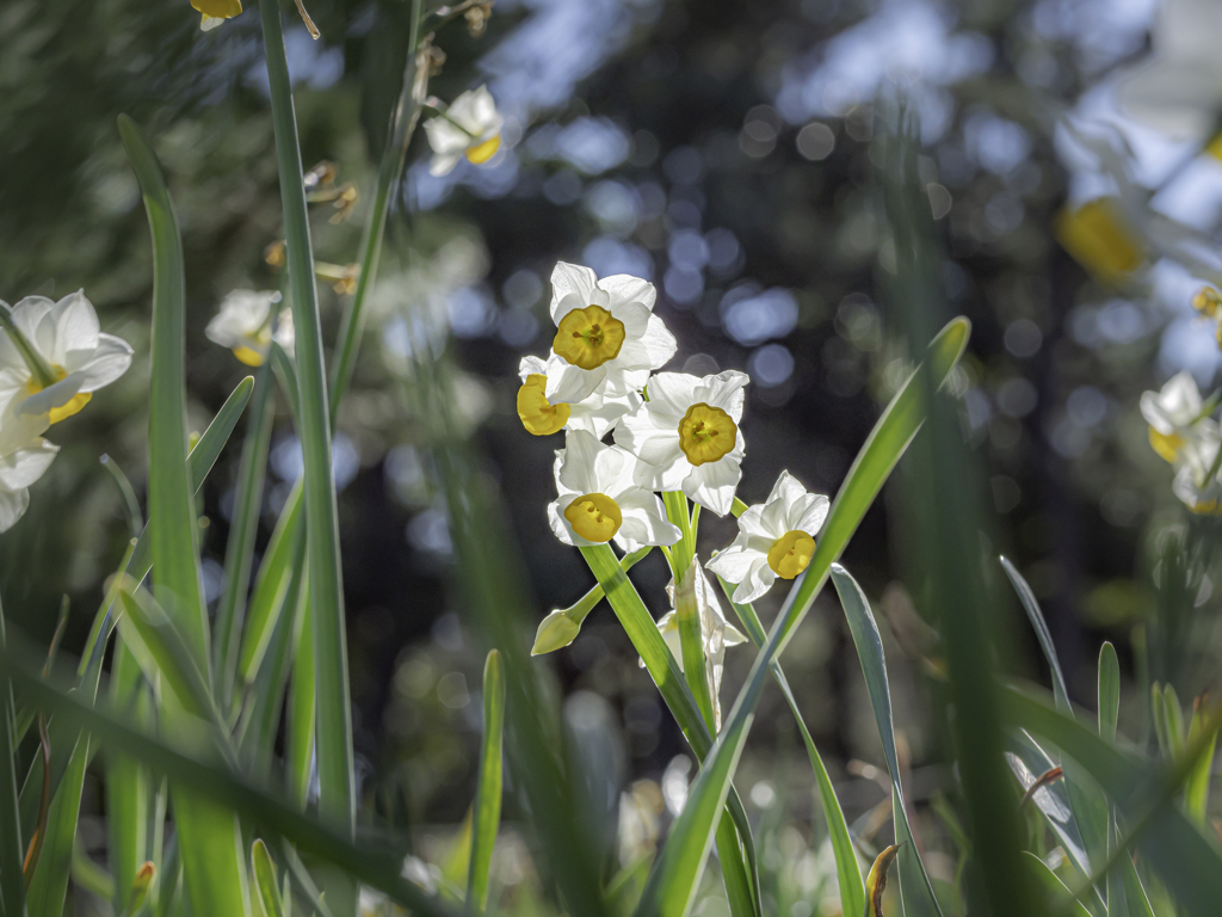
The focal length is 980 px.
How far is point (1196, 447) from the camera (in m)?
0.375
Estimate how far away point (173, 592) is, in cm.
22.6
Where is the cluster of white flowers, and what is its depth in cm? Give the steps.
Pixel: (653, 442)
Edges: (554, 272), (763, 592)
Apparent size = sqrt((763 - 554)^2 + (592 - 272)^2) = 382 px
True size ≈ 10.7 cm
Depth = focal length * true size / apparent size = 980 * 10.7 / 382 = 27.5 cm
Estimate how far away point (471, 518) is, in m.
0.139
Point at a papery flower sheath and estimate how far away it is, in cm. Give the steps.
Pixel: (708, 632)
Edges: (692, 562), (720, 727)
Apparent size = sqrt((720 - 692)^2 + (727 - 562)^2) = 167 px
True size ≈ 4.7 cm
Depth = focal length * true size / apparent size = 980 * 4.7 / 167 = 27.6 cm
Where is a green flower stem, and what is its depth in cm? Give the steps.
Pixel: (690, 608)
Edges: (674, 491), (711, 732)
Apparent size = sqrt((711 - 674)^2 + (732 - 491)^2) = 244 px
True size ≈ 6.4 cm
Depth = focal length * true size / apparent size = 980 * 6.4 / 244 = 25.7 cm
